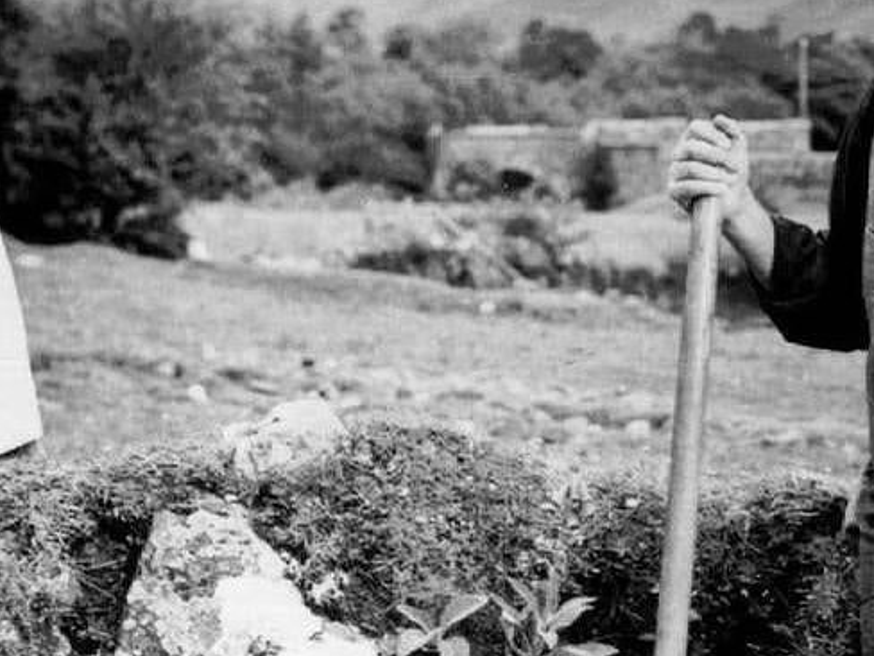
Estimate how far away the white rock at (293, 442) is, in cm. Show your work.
Edges: (227, 460), (342, 417)
Physical span: about 21.7 cm
Apparent span = sqrt((342 - 227)^2 + (460 - 417)^2) = 123 px
Focal length: about 2050 px
Depth = focal length * physical span / apparent span = 2050 * 21.7 / 123 = 361.7 cm
